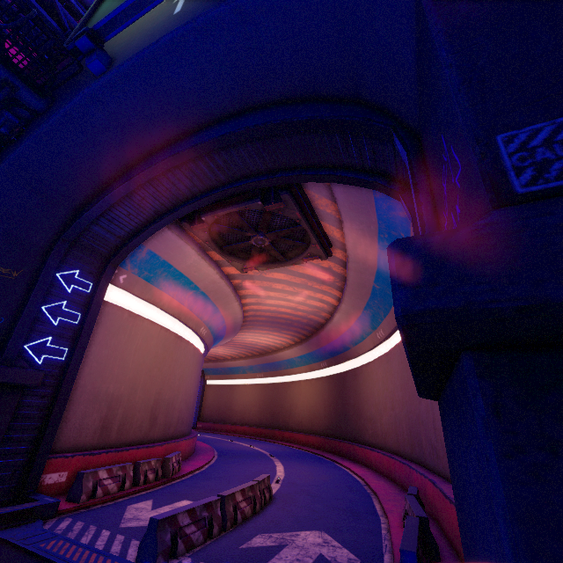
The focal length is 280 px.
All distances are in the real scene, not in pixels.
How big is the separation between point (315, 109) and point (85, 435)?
49.8 ft

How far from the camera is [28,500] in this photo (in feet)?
29.3

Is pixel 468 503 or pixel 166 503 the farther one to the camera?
pixel 166 503

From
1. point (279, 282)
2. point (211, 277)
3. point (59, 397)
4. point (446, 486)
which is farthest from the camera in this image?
point (279, 282)

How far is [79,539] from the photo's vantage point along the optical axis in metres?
7.41

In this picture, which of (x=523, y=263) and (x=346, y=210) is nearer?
(x=523, y=263)

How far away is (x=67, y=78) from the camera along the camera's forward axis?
9016 millimetres

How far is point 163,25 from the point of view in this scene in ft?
26.0

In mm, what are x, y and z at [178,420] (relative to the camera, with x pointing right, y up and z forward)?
(-7022, -9413, 19125)

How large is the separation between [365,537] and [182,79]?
49.1ft

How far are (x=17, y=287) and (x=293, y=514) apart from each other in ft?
42.3

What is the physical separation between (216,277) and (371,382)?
15093 millimetres

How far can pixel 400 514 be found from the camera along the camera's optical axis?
10.6 meters

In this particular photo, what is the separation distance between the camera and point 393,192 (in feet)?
26.5

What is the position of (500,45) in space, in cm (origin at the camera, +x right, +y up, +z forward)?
(204, 220, 262)

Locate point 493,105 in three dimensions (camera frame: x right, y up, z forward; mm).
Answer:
(1803, 1497, 2389)

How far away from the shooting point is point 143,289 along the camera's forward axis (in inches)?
595

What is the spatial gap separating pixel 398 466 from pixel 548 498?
18024 millimetres

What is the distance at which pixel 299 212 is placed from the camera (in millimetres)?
11766

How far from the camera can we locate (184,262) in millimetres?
15766

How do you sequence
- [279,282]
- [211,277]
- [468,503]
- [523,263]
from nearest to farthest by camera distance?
[523,263] → [468,503] → [211,277] → [279,282]

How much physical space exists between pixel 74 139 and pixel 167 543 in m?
12.3

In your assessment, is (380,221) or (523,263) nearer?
(523,263)
